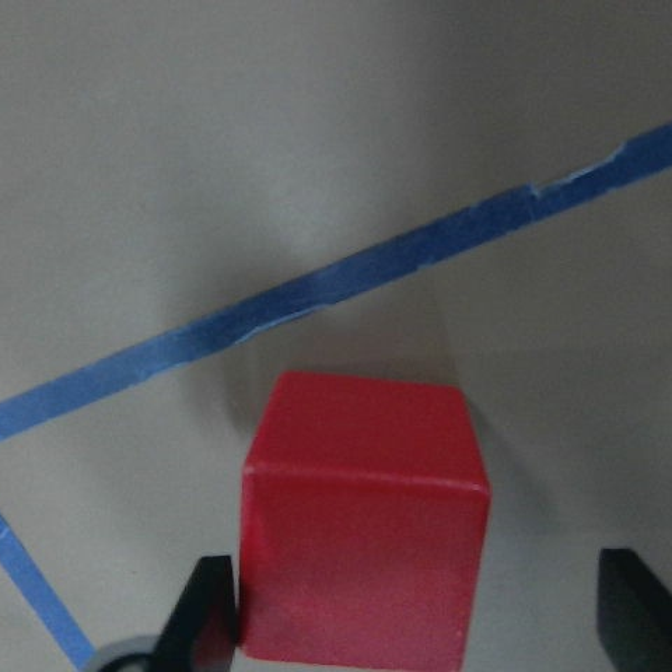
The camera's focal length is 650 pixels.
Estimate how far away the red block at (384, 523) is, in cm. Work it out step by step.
Actual span ≈ 4.8 cm
Opposite edges: (242, 512), (483, 532)
Span in pixels = √((483 - 242)² + (532 - 512)²) = 242 px
Depth = focal length × actual span / span in pixels = 650 × 4.8 / 242 = 12.9 cm
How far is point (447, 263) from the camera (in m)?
0.160
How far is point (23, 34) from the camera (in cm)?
14.5
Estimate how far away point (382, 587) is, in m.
0.133
